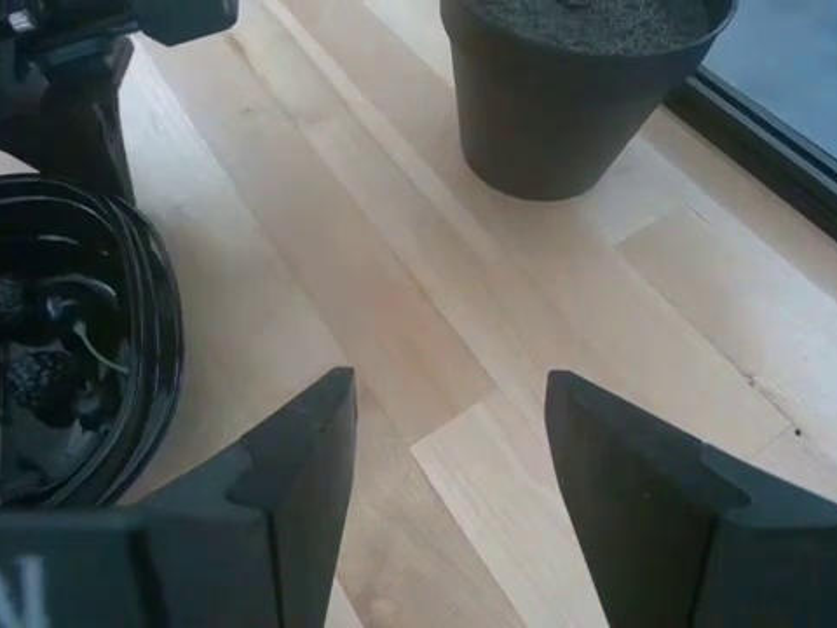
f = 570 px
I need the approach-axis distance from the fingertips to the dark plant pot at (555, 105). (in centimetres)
14.9 centimetres
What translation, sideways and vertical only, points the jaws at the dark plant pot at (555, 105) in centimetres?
Right 5.1 centimetres, up 5.5 centimetres
